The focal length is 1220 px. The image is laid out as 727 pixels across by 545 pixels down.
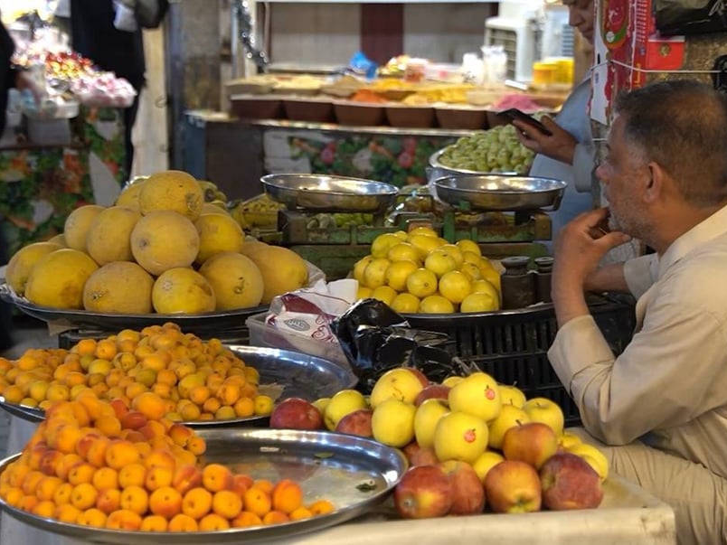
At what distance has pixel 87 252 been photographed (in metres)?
3.27

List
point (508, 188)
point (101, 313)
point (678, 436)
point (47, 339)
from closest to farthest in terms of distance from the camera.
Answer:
point (678, 436) → point (101, 313) → point (508, 188) → point (47, 339)

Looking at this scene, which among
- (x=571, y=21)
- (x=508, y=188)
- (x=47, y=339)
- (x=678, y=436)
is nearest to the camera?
(x=678, y=436)

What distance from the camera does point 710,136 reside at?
95.0 inches

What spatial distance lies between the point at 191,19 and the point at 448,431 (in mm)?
7289

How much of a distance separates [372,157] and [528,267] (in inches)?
166

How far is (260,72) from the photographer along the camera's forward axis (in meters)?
9.65

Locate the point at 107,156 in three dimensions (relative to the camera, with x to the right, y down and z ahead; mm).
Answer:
(-1498, -677, 7179)

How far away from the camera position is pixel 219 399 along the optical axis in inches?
96.6

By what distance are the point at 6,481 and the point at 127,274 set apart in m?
1.11

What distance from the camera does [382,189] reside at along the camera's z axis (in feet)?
12.8

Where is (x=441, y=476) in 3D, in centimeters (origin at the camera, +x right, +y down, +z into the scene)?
(13, 33, 199)

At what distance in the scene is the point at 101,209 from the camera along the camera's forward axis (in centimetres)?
334

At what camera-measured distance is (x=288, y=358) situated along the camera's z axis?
9.42ft

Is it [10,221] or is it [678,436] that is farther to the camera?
[10,221]

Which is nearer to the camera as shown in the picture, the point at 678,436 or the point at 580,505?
the point at 580,505

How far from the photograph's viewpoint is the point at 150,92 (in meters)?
9.52

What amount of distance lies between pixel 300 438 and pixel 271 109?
590cm

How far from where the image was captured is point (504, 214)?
3.82 meters

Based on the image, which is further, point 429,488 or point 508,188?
point 508,188

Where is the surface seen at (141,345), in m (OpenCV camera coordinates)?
(-0.47, 0.16, 2.62)

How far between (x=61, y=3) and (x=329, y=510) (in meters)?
8.12

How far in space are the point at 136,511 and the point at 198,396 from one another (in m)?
0.58
